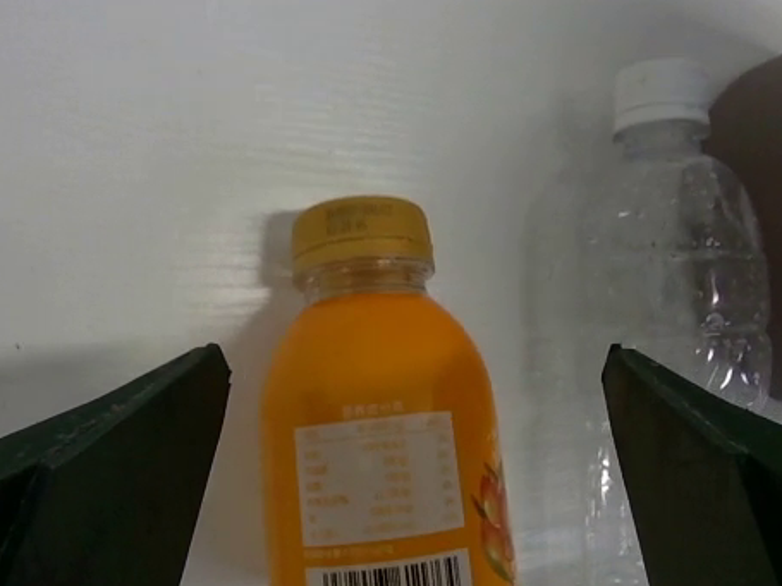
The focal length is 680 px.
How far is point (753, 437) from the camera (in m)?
0.092
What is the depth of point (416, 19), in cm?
22.8
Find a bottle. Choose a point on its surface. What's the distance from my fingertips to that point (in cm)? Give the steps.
Where the fingertips would meet: pixel (412, 364), depth ≈ 14.9 cm
Bottle: pixel (392, 564), depth ≈ 14.7 cm
Forward = object depth − fingertip depth = 14.7 − 14.9 = -0.2 cm
Right of the fingertips ≈ -0.4 cm
Down from the fingertips ≈ 4.4 cm
Straight-line distance = √(forward² + right² + down²) = √((-0.2)² + (-0.4)² + 4.4²) = 4.4 cm
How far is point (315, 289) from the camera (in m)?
0.181
